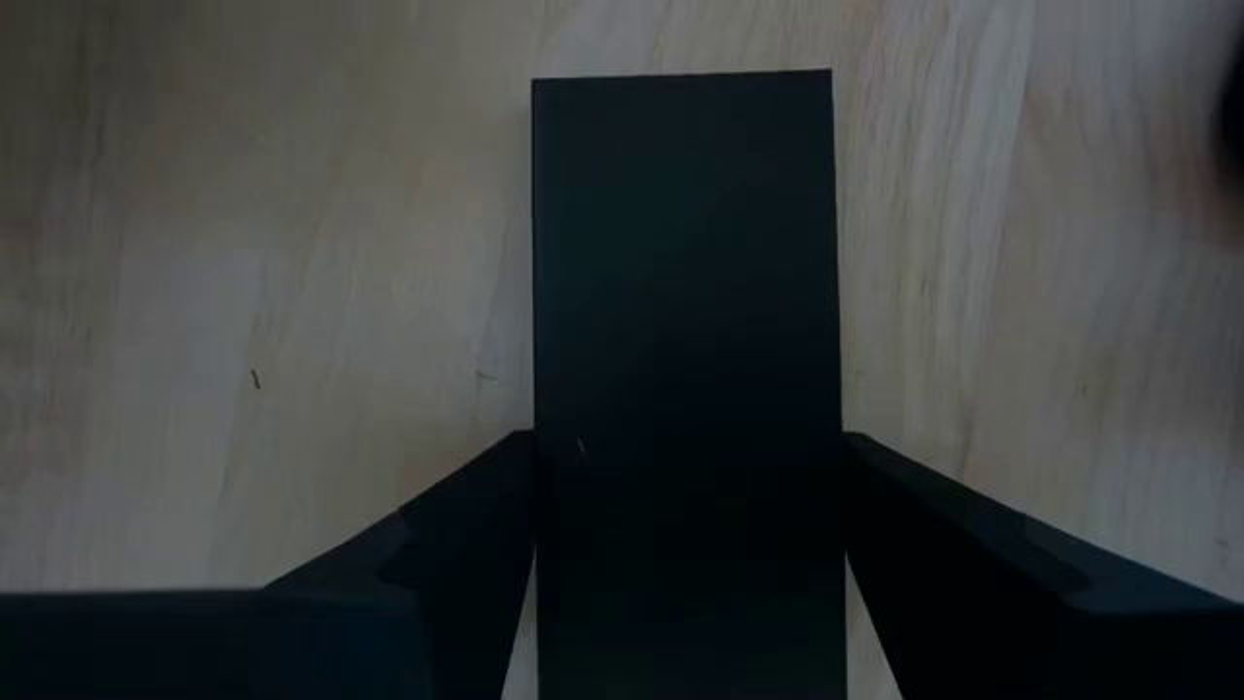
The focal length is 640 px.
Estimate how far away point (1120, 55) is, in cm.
10.2
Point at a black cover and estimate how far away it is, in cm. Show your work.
Pixel: (689, 424)
Endpoints: (537, 389), (838, 384)
Size in pixels = √((838 − 537)² + (389 − 384)²) = 301 px
True size ≈ 4.5 cm
Distance from the camera = focal length × true size ÷ size in pixels = 640 × 4.5 ÷ 301 = 9.6 cm
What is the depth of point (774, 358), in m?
0.095
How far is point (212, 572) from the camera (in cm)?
11.1
